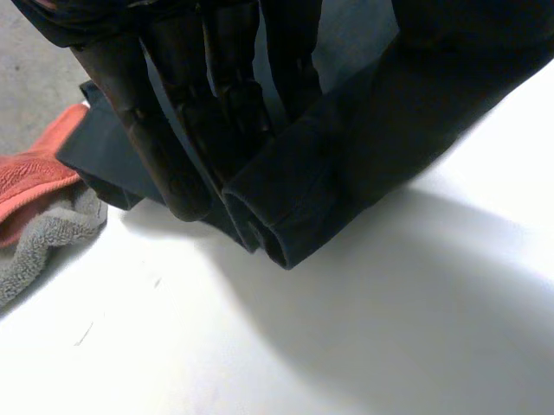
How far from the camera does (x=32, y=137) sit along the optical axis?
60.6 centimetres

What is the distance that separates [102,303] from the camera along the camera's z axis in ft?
0.614

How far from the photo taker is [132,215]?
231mm

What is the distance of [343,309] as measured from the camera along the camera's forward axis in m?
0.128

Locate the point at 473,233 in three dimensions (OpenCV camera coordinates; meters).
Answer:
(0.073, 0.008, 0.126)

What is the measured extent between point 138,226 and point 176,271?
6.2 cm

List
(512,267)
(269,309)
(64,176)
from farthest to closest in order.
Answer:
1. (64,176)
2. (269,309)
3. (512,267)

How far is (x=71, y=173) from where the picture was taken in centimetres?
28.5

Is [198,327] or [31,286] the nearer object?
[198,327]

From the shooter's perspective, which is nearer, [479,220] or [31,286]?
[479,220]

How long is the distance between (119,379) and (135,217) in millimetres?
109

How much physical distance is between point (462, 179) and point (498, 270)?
0.135 feet

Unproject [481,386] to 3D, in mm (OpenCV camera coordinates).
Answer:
(60, 52, 99)

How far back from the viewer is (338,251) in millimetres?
141

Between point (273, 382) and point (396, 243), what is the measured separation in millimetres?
70

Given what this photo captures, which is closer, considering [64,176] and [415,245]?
[415,245]

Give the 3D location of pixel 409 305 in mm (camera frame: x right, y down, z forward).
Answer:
(46, 34, 119)

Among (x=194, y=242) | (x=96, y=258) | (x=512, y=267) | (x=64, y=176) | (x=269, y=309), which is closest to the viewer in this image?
(x=512, y=267)

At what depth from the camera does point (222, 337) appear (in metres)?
0.140

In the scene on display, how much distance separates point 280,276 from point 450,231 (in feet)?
0.231

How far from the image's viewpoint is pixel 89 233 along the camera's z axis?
23.5cm

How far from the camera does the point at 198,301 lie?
0.156 meters

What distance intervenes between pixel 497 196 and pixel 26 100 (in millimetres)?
717
